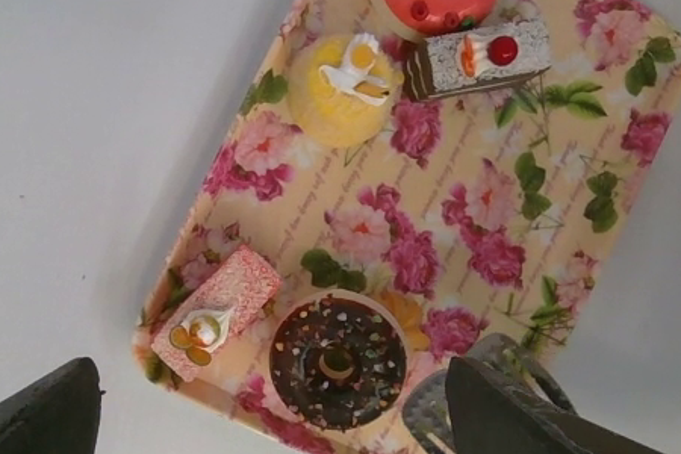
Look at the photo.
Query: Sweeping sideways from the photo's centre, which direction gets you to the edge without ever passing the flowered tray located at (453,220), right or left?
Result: left
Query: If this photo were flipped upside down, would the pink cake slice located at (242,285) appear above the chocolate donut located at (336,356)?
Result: no
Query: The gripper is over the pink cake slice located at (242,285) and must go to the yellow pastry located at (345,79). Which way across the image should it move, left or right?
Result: right
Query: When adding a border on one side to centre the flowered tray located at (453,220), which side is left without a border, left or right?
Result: left
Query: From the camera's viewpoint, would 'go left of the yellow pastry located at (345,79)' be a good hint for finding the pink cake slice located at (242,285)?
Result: yes
